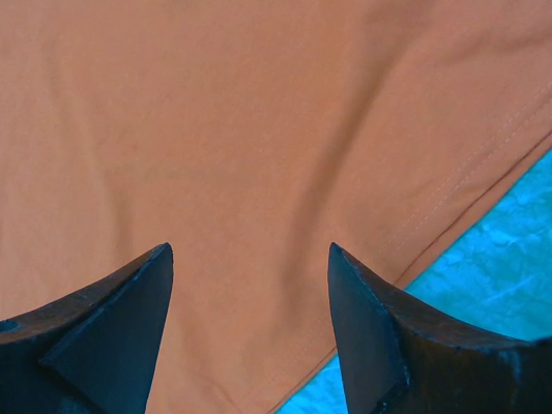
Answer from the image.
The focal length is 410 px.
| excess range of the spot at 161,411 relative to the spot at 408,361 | 23.3 centimetres |
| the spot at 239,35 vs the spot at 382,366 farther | The spot at 239,35 |
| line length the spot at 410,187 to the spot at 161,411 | 23.9 centimetres |
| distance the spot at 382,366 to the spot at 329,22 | 20.0 centimetres |
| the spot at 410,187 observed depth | 22.8 centimetres |
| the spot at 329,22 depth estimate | 22.8 centimetres |
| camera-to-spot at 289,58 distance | 23.7 centimetres |
